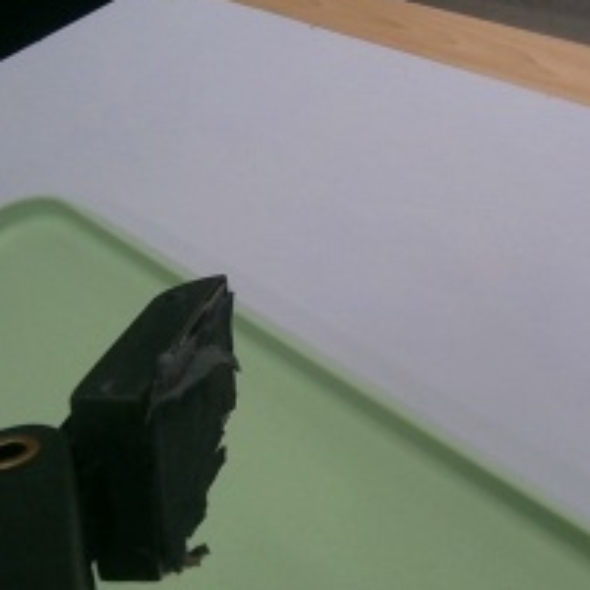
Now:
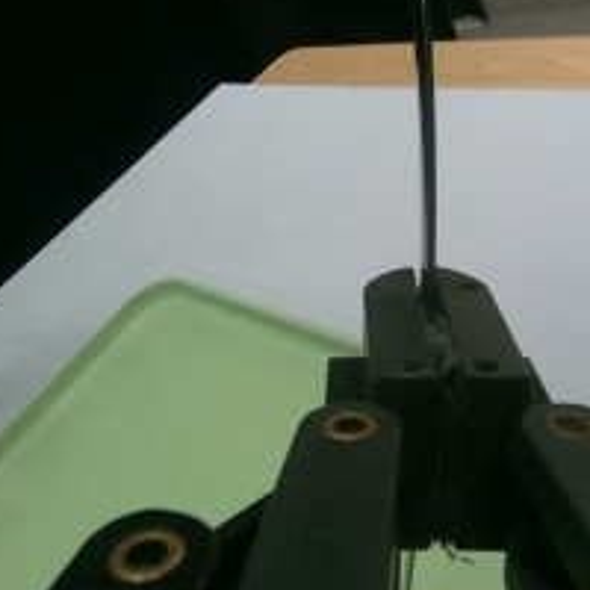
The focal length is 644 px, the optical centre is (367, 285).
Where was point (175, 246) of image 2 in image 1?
[64, 157]
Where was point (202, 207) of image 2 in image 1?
[105, 119]
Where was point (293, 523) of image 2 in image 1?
on the gripper
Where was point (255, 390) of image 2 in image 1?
hidden
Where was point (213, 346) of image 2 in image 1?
[92, 293]
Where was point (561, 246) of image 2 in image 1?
[518, 268]
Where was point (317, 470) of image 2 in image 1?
on the gripper
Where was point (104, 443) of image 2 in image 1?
out of view
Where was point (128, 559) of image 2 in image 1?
on the gripper
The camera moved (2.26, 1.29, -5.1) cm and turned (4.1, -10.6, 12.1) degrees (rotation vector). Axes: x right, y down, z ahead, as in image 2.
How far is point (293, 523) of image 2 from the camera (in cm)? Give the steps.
Same point in image 1: it moves with the camera, so can't triangulate
Depth ≈ 5.7 cm
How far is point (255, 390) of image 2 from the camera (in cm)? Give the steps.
Same point in image 1: hidden, so can't triangulate
Depth ≈ 35.4 cm
